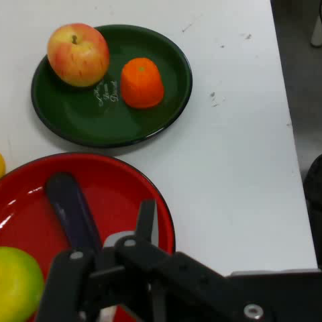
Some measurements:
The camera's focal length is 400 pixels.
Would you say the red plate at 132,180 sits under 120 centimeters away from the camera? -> yes
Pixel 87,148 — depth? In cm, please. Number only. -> 54.5
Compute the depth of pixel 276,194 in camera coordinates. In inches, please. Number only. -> 19.6
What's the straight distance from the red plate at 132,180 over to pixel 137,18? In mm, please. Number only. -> 321
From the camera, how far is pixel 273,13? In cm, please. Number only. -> 147.3
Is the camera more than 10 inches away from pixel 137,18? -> yes
